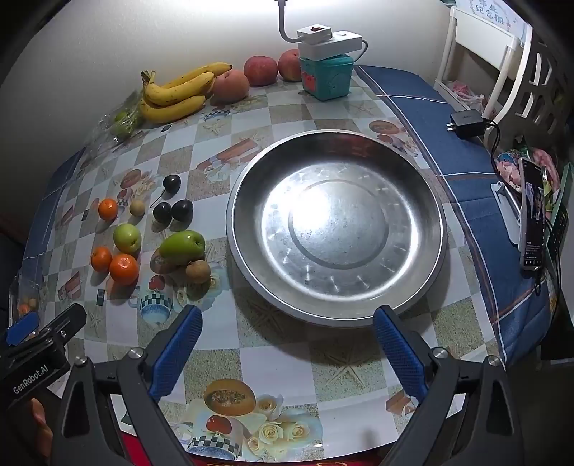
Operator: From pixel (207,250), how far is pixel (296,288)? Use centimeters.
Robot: 11.0 cm
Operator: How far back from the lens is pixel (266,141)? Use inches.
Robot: 11.8 in
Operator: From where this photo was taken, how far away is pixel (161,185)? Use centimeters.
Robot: 29.3 cm
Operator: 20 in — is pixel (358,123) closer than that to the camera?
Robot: yes
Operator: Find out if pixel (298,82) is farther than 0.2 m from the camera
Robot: yes
